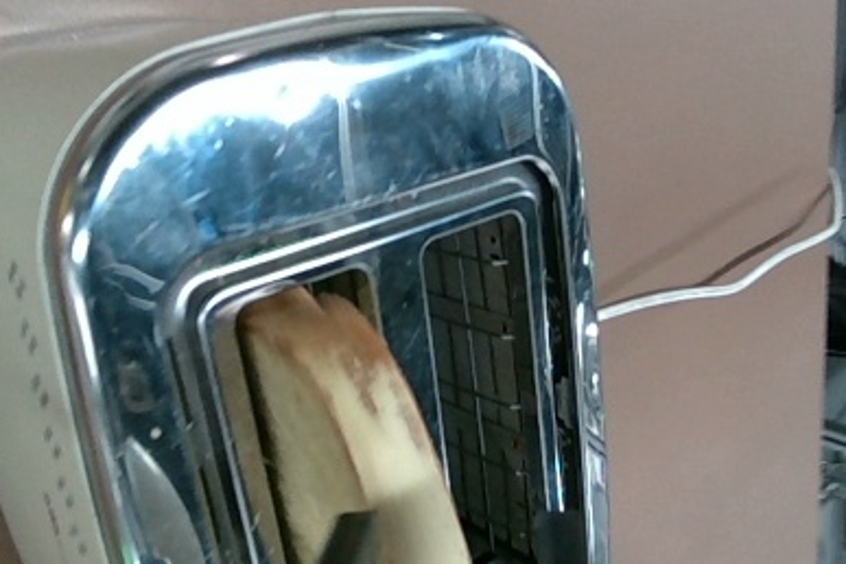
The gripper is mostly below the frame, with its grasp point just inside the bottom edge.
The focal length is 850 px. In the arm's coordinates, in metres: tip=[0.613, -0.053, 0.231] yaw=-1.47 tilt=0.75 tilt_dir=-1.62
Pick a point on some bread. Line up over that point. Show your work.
Bread: pixel (361, 486)
Spot straight below the gripper: (363, 492)
Error right in the picture ≈ 0.000 m
Error up in the picture ≈ 0.001 m
Picture right, in the arm's axes = (cos(yaw), sin(yaw)) = (cos(-1.47), sin(-1.47)) = (0.101, -0.995)
Picture up, in the arm's axes = (-sin(yaw), cos(yaw)) = (0.995, 0.101)
Move = error right × picture right + error up × picture up = 0.000 × (0.101, -0.995) + 0.001 × (0.995, 0.101) = (0.001, 0.000) m
Goal = tip + move = (0.613, -0.053) + (0.001, 0.000) = (0.614, -0.053) m
Length of the move = √(0.001² + 0.000²) = 0.001 m
Lined up already (within 0.02 m)? 0.001 < 0.02, so yes
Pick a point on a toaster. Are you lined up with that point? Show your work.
Toaster: pixel (296, 175)
Spot straight below the gripper: (363, 492)
Error right in the picture ≈ -0.003 m
Error up in the picture ≈ 0.070 m
Picture right, in the arm's axes = (cos(yaw), sin(yaw)) = (cos(-1.47), sin(-1.47)) = (0.101, -0.995)
Picture up, in the arm's axes = (-sin(yaw), cos(yaw)) = (0.995, 0.101)
Move = error right × picture right + error up × picture up = -0.003 × (0.101, -0.995) + 0.070 × (0.995, 0.101) = (0.069, 0.010) m
Goal = tip + move = (0.613, -0.053) + (0.069, 0.010) = (0.682, -0.043) m
Length of the move = √(0.069² + 0.010²) = 0.070 m
Lined up (within 0.02 m)? 0.070 ≥ 0.02, so no
